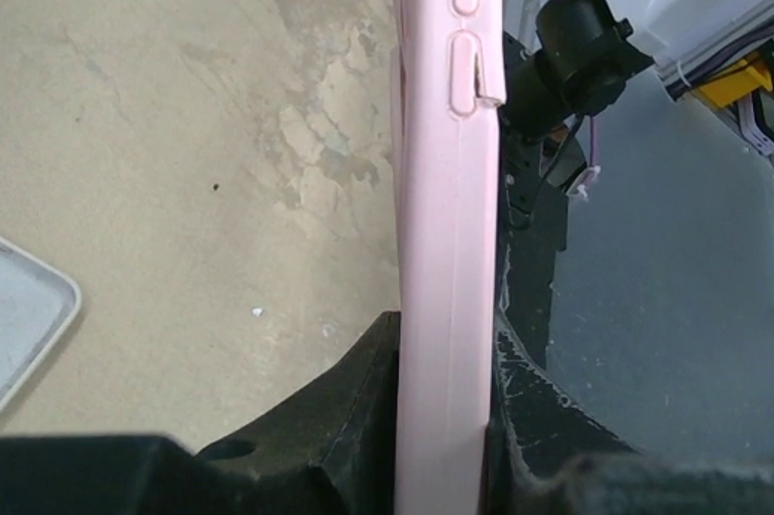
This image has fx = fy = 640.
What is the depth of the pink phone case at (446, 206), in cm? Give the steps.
True span ~ 1.3 cm
Opposite edges: (397, 207), (495, 206)
Span in the image = sqrt((495 - 397)**2 + (207 - 206)**2) = 98 px
Depth = focal length * true span / span in the image = 640 * 1.3 / 98 = 8.5 cm
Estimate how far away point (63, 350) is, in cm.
28.9
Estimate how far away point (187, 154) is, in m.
0.37
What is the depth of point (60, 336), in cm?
28.3
